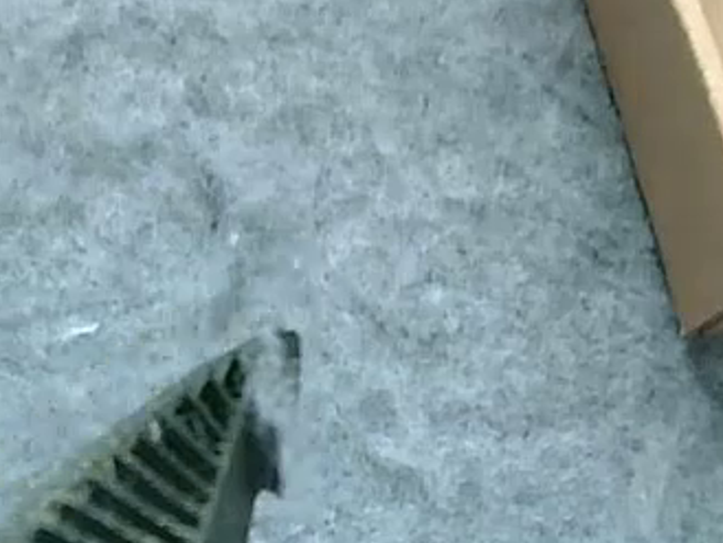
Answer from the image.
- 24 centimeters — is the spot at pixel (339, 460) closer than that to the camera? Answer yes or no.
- Yes.
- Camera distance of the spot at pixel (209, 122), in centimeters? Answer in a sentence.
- The spot at pixel (209, 122) sits 21 centimeters from the camera.
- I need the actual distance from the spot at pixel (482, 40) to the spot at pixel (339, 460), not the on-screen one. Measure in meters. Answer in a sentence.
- The real-world distance between the spot at pixel (482, 40) and the spot at pixel (339, 460) is approximately 0.10 meters.
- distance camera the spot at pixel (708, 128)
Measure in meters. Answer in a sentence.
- In camera coordinates, the spot at pixel (708, 128) has a depth of 0.18 meters.
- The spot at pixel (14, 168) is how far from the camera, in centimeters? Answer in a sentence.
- Looking through the camera, the spot at pixel (14, 168) is about 20 centimeters away.
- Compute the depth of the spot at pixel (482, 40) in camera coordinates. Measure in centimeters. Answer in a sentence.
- Measured from the camera, the spot at pixel (482, 40) is 22 centimeters away.
